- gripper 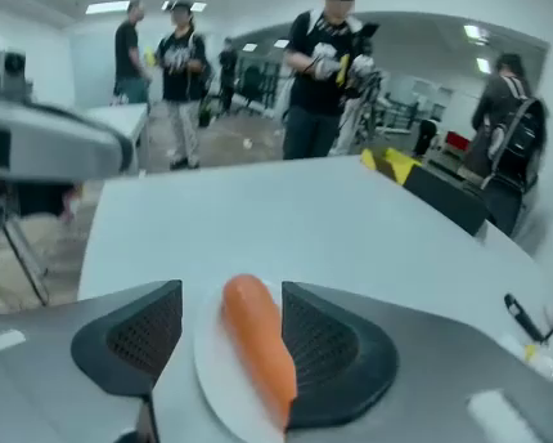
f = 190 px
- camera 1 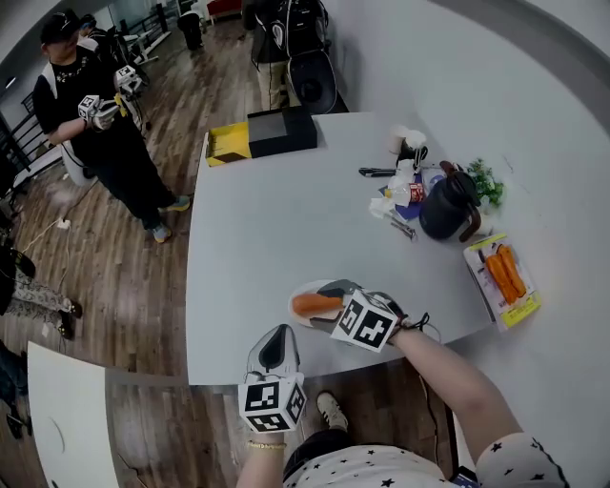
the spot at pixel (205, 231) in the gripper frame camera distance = 286 mm
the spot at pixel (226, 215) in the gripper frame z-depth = 322 mm
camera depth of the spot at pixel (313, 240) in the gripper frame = 320 mm
